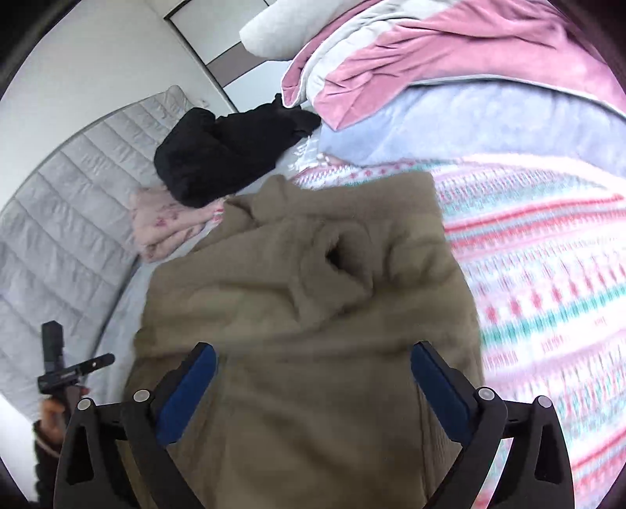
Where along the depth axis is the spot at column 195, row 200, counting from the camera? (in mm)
Somewhere near 607 millimeters.
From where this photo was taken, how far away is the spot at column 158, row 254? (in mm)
Looks like 632 millimeters.
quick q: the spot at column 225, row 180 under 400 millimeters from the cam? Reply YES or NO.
NO
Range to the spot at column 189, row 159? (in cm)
Roughly 53.7 centimeters from the viewpoint.
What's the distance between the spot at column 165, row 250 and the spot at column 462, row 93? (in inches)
Estimated: 32.1 inches.
